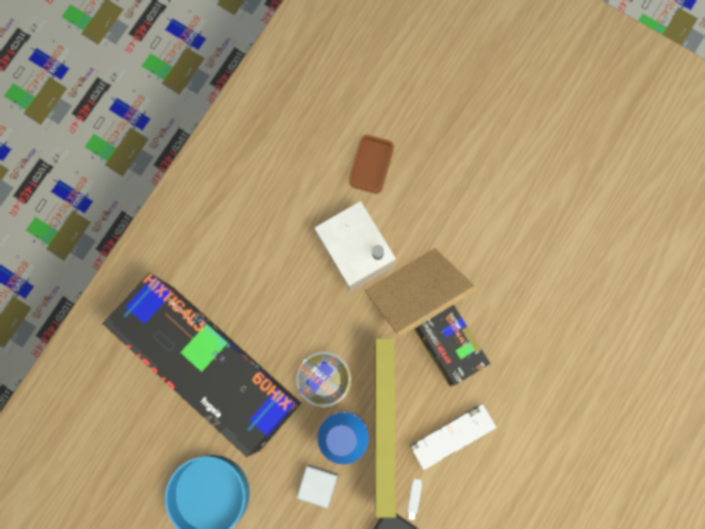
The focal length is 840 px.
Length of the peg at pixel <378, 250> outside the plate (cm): 2.6 centimetres
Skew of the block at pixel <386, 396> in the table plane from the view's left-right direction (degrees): 90 degrees
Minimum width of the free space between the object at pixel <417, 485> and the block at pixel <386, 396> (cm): 1.8 centimetres
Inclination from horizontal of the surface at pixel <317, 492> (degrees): 0 degrees
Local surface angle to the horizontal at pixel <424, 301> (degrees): 53 degrees
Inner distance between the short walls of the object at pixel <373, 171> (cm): 6.0 centimetres
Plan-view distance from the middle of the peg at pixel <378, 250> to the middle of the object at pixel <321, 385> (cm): 15.5 centimetres
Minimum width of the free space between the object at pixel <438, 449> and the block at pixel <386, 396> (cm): 2.0 centimetres
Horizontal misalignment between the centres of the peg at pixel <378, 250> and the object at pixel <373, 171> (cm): 12.4 centimetres
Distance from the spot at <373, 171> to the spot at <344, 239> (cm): 11.8 centimetres
